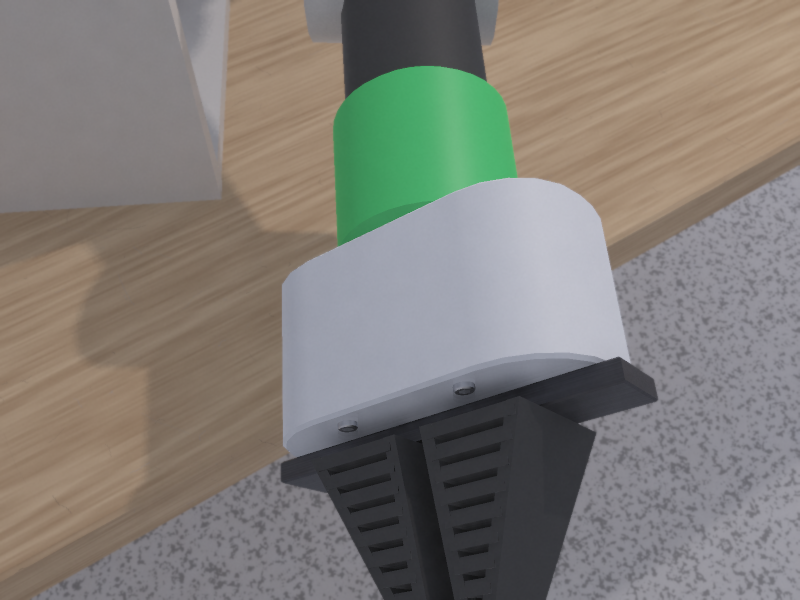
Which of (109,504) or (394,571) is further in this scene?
(109,504)

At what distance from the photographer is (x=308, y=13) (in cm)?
27.2

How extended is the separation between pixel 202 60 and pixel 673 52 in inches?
10.02

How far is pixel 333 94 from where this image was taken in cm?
44.4

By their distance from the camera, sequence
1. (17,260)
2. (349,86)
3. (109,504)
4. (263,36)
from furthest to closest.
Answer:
1. (263,36)
2. (17,260)
3. (109,504)
4. (349,86)

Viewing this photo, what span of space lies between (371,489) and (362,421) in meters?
0.02

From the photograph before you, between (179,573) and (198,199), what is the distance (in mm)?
821

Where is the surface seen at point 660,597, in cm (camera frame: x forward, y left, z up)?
(107.4, -33.2, -37.9)

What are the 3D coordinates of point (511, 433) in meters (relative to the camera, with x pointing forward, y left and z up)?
(0.178, -0.024, -0.028)

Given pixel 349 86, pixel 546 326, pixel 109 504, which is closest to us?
pixel 546 326

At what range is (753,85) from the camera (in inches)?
17.62

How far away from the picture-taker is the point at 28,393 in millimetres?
344

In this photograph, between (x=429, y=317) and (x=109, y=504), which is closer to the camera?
(x=429, y=317)

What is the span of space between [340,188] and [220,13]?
27.8cm

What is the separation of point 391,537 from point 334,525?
0.97 m

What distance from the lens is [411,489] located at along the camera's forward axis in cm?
19.4

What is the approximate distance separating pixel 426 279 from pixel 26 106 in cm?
23.2

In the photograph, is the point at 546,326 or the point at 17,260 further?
the point at 17,260

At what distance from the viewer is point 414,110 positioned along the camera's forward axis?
0.22 m

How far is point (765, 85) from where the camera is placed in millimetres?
448

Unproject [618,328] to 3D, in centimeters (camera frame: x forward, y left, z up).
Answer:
(19.5, -5.0, -0.7)

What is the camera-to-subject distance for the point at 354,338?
0.669 feet

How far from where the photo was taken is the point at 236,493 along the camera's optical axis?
115.3 cm
